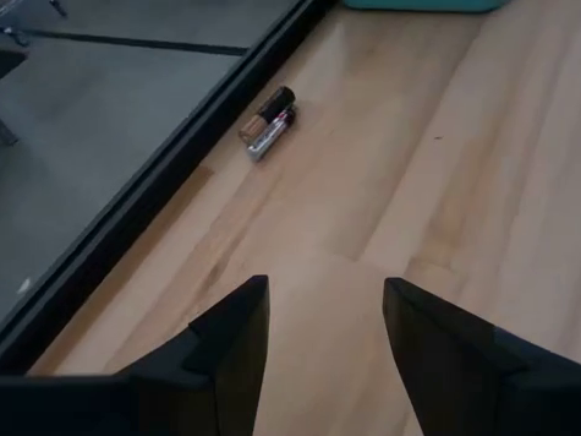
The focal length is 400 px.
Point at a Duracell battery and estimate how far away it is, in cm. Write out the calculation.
Location: (279, 102)
Endpoints: (242, 139), (290, 91)
Apparent span = √((290 - 242)² + (139 - 91)²) = 68 px
Physical span ≈ 4.6 cm
Distance from the camera = focal length × physical span / apparent span = 400 × 4.6 / 68 = 27.1 cm
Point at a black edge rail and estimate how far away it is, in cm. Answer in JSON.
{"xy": [12, 348], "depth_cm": 20.1}
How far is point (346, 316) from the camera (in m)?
0.18
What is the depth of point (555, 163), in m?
0.20
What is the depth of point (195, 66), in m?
2.05
